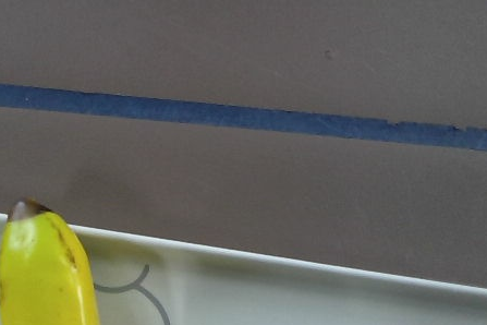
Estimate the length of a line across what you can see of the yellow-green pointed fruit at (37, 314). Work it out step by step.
Physical size ≈ 3.2 cm
Edge pixels: (1, 321), (95, 304)
Apparent size = √((95 - 1)² + (321 - 304)²) = 96 px
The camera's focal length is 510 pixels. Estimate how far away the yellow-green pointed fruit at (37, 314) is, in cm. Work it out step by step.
Distance from the camera = focal length · physical size / apparent size = 510 · 3.2 / 96 = 17.0 cm
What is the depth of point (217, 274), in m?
0.209
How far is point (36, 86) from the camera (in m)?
0.219
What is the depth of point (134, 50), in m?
0.224
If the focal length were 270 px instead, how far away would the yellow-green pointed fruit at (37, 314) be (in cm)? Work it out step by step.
Distance from the camera = focal length · physical size / apparent size = 270 · 3.2 / 96 = 9.0 cm
